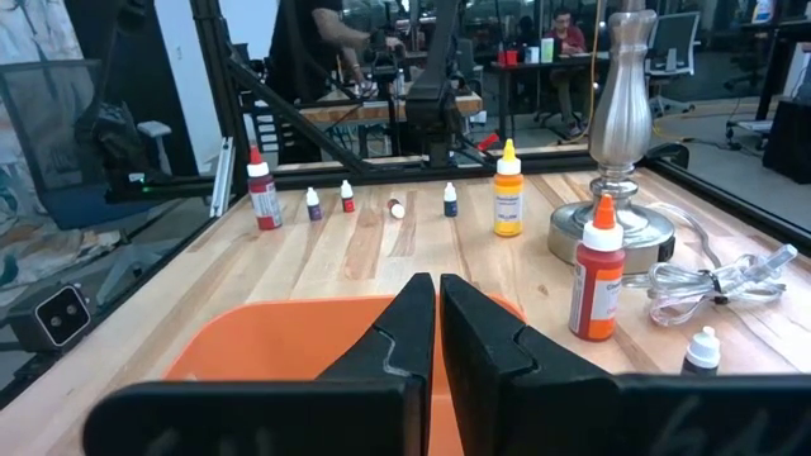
1. To get to the white cap at (702, 356), must the orange oblong plastic tray at (255, 346) move right or left in the picture?
right
2. Relative to the yellow bottle at (508, 169), is the gripper positioned on the left or the right in this image?
left
3. To reach where the orange oblong plastic tray at (255, 346) sits, must the yellow bottle at (508, 169) move closer to the camera or farther from the camera?
closer
